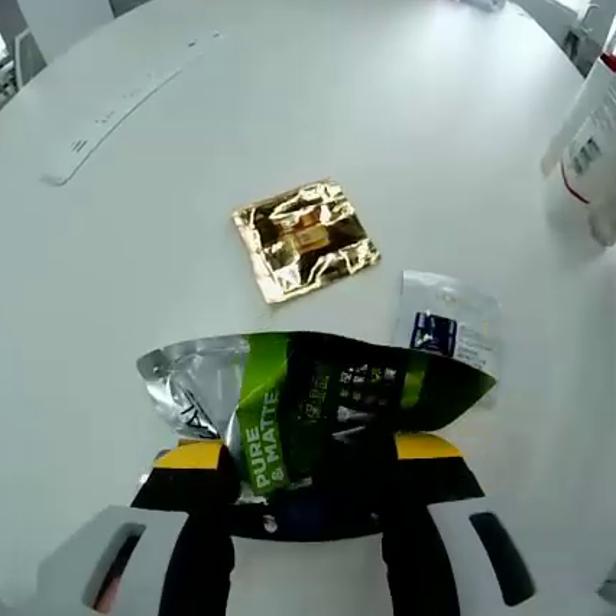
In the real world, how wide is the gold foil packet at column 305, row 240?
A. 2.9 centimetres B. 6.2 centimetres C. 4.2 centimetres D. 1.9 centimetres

B. 6.2 centimetres

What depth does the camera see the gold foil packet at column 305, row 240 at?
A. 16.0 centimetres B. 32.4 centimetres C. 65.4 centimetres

A. 16.0 centimetres

